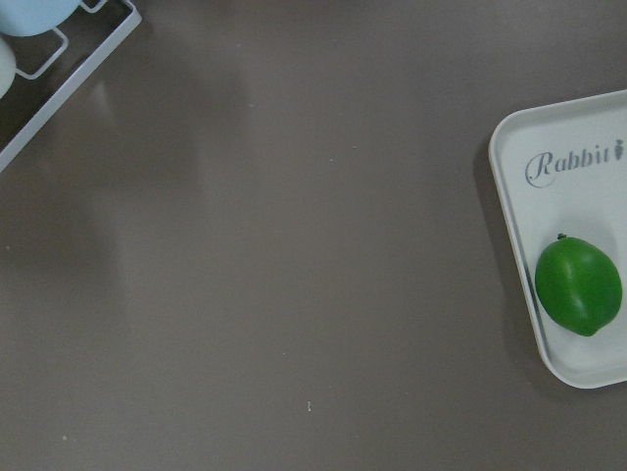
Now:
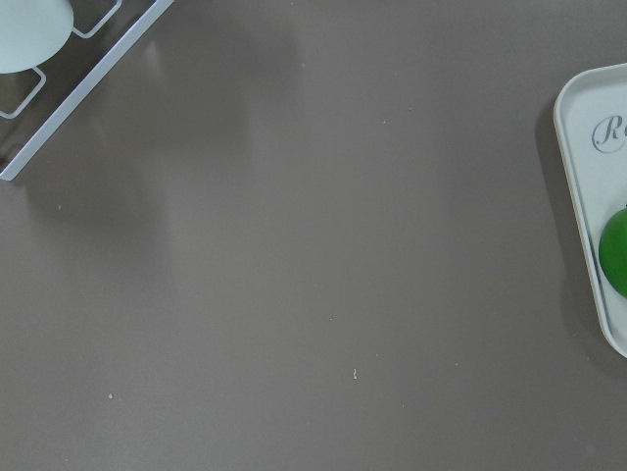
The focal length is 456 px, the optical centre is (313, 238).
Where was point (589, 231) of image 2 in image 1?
[525, 263]
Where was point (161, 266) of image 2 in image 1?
[112, 306]
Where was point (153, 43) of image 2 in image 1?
[101, 83]
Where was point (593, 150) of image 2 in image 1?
[527, 185]
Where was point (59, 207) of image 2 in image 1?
[6, 249]
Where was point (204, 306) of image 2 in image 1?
[156, 345]
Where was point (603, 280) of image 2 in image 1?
[541, 309]
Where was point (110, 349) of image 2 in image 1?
[61, 392]
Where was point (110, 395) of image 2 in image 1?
[64, 437]
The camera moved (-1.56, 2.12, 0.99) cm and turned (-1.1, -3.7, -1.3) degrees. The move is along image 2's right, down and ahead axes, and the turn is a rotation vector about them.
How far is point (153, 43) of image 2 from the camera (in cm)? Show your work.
In image 1: (101, 83)
Lens distortion: small
Without the rotation = (101, 83) rotated by (1.1, 3.7, 1.3) degrees = (138, 73)
Parallax in y = 73 - 43 = 30 px
Pixels from centre = 73 - 238 = -165 px
Depth = (focal length × move down - pixels from centre × move ahead) / parallax = (456 × 2.12 - (-165) × 0.99) / 30 = (966.72 - (-163.35)) / 30 = 1130.07 / 30 = 37.7 cm
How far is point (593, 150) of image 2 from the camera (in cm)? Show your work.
In image 1: (527, 185)
Lens distortion: small
Without the rotation = (527, 185) rotated by (1.1, 3.7, 1.3) degrees = (566, 180)
Parallax in y = 180 - 150 = 30 px
Pixels from centre = 180 - 238 = -58 px
Depth = (focal length × move down - pixels from centre × move ahead) / parallax = (456 × 2.12 - (-58) × 0.99) / 30 = (966.72 - (-57.42)) / 30 = 1024.14 / 30 = 34.1 cm
